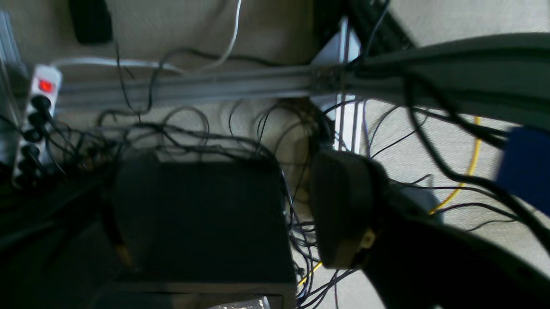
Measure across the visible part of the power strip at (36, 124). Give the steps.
Actual span ≈ 29.8 cm
Endpoints: (27, 188), (46, 65)
Span in pixels = √((46 − 27)² + (188 − 65)²) = 124 px
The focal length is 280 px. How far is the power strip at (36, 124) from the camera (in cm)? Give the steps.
Depth = focal length × actual span ÷ span in pixels = 280 × 29.8 ÷ 124 = 67.3 cm
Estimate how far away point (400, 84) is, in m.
0.317
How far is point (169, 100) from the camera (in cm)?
64.8
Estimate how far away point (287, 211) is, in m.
0.750
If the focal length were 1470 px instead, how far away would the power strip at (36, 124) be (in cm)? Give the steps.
Depth = focal length × actual span ÷ span in pixels = 1470 × 29.8 ÷ 124 = 353.3 cm
